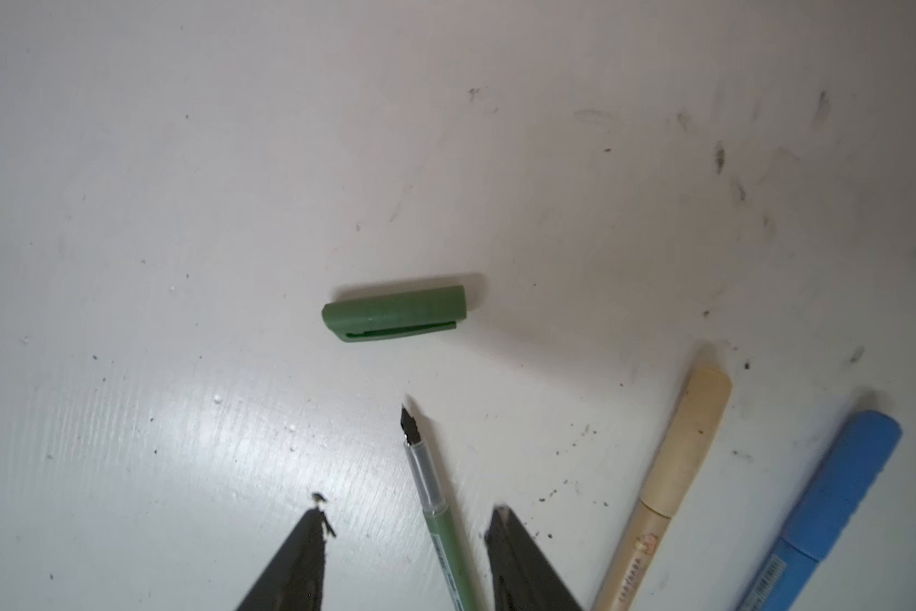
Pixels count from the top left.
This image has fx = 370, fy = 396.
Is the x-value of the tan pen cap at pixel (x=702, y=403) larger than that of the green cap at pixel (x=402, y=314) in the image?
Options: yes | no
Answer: yes
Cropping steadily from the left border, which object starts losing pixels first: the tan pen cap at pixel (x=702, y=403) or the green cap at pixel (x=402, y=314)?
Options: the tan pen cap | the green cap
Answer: the green cap
